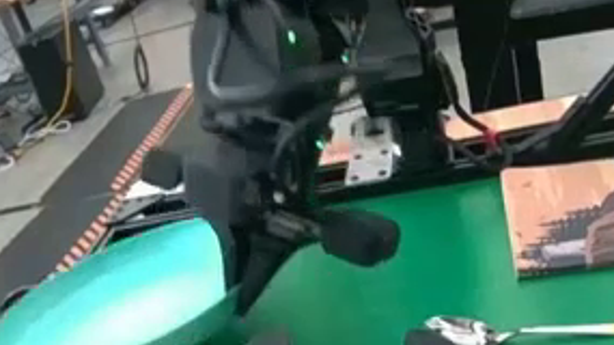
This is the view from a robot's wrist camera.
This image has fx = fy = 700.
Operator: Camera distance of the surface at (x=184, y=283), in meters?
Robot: Depth: 0.732 m.
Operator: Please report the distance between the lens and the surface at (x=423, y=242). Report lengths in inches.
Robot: About 30.8 in.
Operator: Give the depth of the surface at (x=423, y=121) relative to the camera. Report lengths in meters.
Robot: 0.851 m or so.
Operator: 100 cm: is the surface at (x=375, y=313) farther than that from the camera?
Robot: no
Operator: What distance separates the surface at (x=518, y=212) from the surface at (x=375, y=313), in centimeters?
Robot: It's about 21.4 cm.
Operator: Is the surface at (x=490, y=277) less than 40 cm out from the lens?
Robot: no
